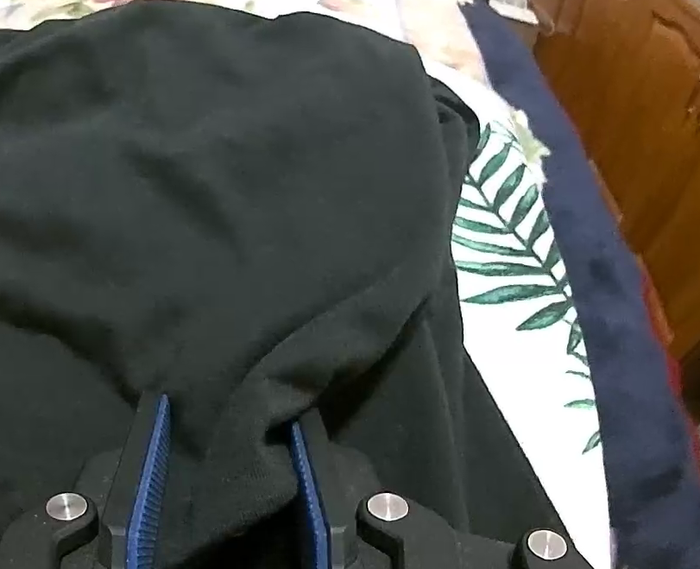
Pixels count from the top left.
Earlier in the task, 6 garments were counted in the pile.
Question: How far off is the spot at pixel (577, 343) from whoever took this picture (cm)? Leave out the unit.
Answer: 15.9

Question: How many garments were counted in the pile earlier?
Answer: 6 garments

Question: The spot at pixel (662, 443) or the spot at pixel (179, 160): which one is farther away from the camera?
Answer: spot at pixel (662, 443)

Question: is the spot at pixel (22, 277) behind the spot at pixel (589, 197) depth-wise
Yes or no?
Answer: no

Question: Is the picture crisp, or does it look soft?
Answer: It looks a little soft, with fine detail in the dark areas smoothed away.

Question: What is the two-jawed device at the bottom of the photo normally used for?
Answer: It is used for grasping and holding objects.

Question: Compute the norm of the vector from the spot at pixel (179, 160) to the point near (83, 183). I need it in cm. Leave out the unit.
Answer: 3.0

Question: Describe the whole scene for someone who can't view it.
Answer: A gripper with two blue-lined jaws reaches in from the bottom over a rumpled piece of black fabric. The fabric lies on a white surface printed with green leaves, with a dark blue strip of cloth along the right. Beyond that is a brown wooden panel in the upper right.

